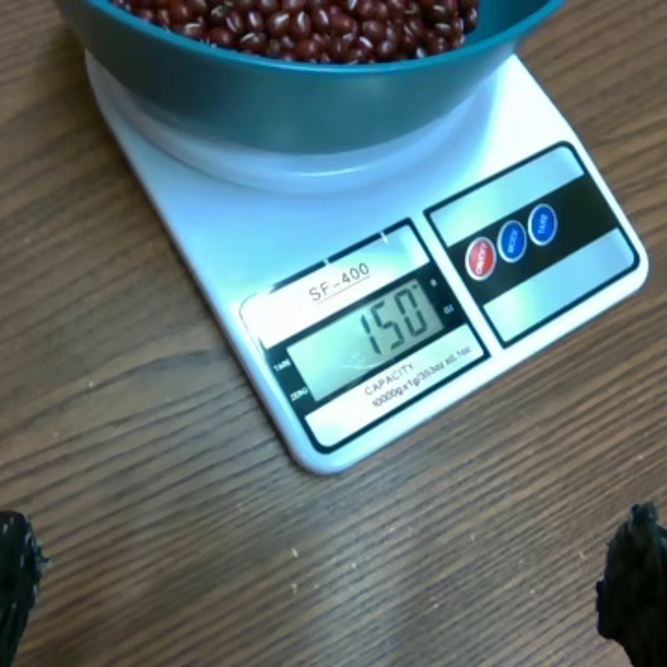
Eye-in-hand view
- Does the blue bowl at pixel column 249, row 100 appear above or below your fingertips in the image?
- Above
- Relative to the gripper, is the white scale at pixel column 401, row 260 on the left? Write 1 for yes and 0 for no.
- 0
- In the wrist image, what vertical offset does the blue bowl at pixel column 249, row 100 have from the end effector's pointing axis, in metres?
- 0.059 m up
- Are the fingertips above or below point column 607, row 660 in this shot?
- Above
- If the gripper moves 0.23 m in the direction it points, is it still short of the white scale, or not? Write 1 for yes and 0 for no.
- 0
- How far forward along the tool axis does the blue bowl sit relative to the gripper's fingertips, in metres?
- Approximately 0.081 m
